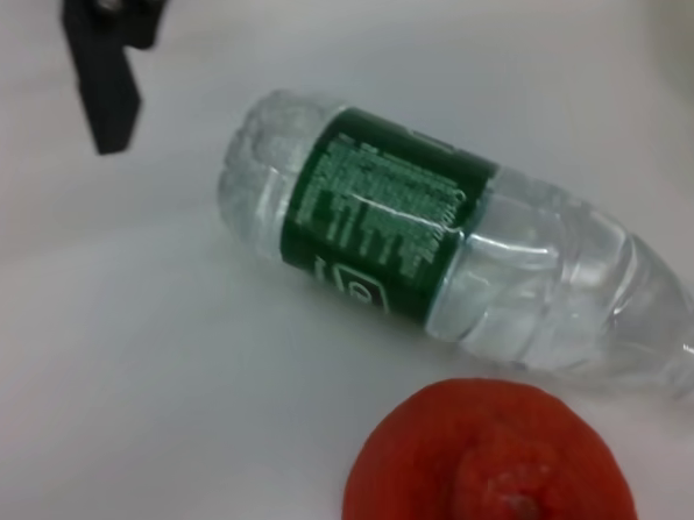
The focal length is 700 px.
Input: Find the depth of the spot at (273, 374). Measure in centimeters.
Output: 25.3 cm
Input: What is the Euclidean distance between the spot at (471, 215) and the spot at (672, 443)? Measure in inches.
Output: 4.2 in
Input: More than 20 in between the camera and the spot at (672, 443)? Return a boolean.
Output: false
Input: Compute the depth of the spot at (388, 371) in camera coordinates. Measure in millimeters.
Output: 251 mm
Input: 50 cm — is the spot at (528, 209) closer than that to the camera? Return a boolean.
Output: true
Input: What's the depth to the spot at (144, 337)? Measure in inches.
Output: 10.3 in
